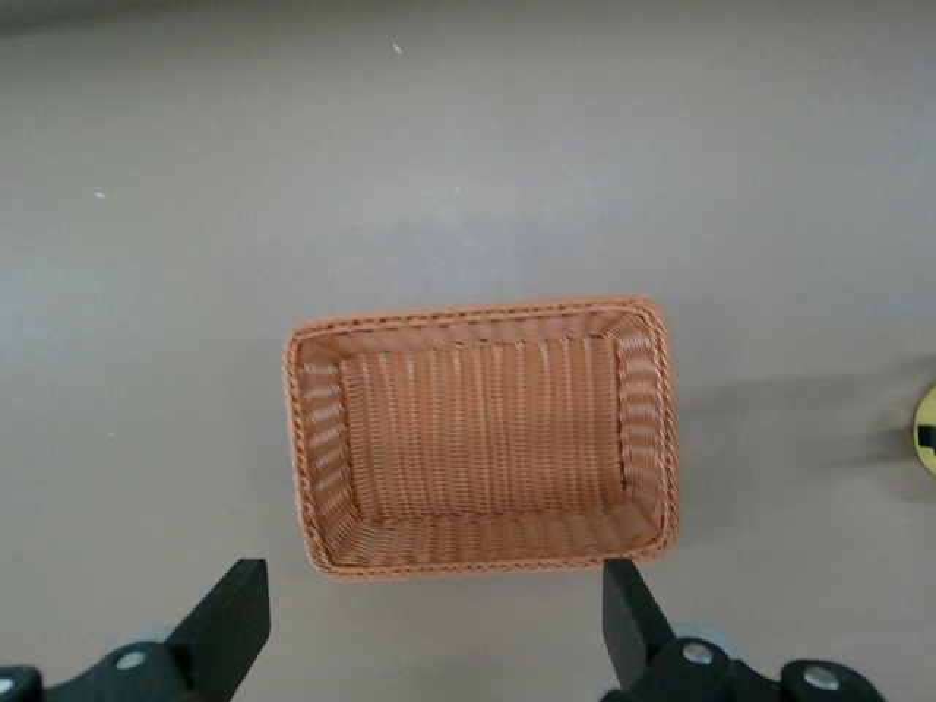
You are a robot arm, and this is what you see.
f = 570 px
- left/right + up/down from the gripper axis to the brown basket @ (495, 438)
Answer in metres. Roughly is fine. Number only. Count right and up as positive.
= [+0.03, -0.05]
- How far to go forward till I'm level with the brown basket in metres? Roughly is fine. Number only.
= 0.40
